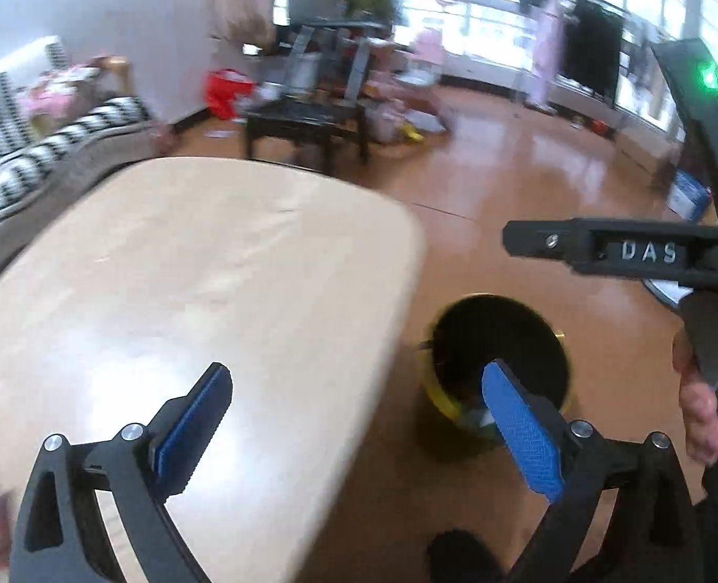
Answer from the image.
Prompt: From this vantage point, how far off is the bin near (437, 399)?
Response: Approx. 382mm

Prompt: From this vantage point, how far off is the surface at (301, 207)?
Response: Approx. 323mm

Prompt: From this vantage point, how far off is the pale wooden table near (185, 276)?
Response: Approx. 257mm

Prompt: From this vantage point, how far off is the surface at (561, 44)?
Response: Approx. 1447mm

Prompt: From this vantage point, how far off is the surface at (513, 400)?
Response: Approx. 90mm

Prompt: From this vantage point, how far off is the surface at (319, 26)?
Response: Approx. 1020mm

